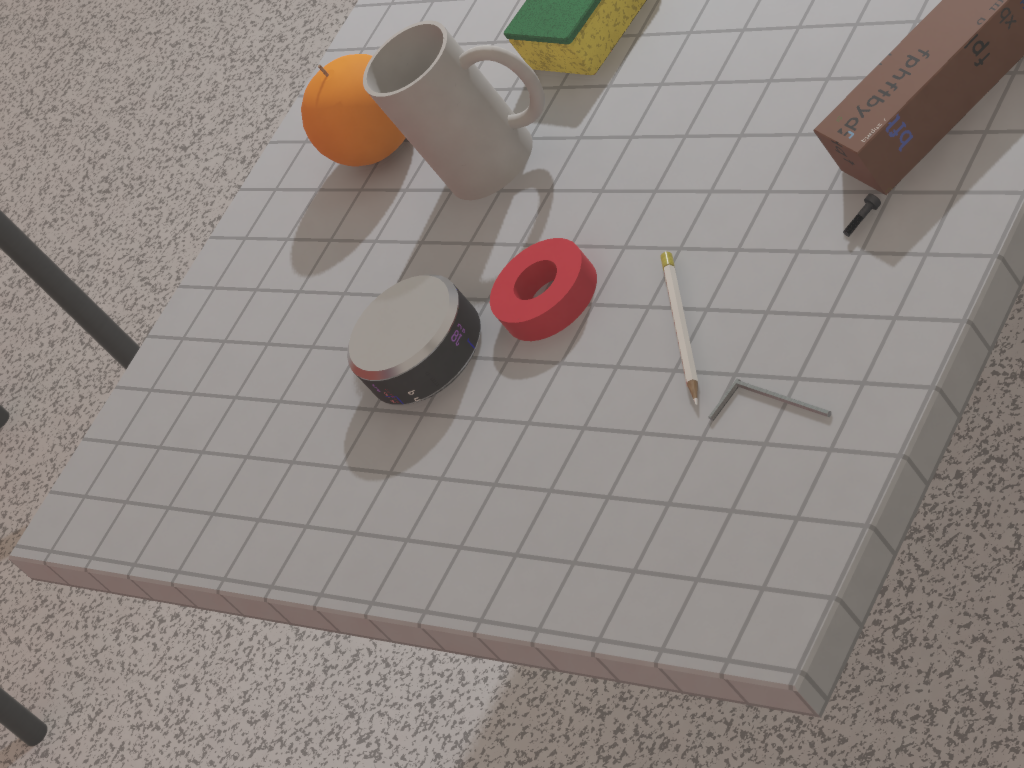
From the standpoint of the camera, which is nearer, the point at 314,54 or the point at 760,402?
the point at 760,402

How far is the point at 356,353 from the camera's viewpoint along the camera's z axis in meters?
1.69

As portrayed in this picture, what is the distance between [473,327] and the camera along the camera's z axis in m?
1.68

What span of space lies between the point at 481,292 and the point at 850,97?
28.8 centimetres

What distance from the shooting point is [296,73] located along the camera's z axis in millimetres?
3260

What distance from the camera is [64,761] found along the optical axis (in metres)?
2.67

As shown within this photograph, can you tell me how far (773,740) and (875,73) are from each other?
765 mm

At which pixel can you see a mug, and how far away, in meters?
(454,107), 1.733 meters

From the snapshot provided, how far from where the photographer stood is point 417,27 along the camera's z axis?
1.76 metres

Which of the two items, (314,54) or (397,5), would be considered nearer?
(397,5)

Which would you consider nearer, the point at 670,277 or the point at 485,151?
the point at 670,277

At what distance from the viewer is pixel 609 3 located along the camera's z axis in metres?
1.79

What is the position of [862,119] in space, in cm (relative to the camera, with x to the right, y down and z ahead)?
(20.5, -15.5, 155.0)

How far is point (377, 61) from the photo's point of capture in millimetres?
1763

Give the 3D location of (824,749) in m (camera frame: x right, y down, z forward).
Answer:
(0.251, 0.294, 2.134)

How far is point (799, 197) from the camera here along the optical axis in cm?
160.0

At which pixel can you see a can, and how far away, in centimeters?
(414,339), 166.5 centimeters

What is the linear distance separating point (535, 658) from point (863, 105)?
14.84 inches

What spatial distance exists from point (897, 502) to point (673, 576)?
13.2 cm
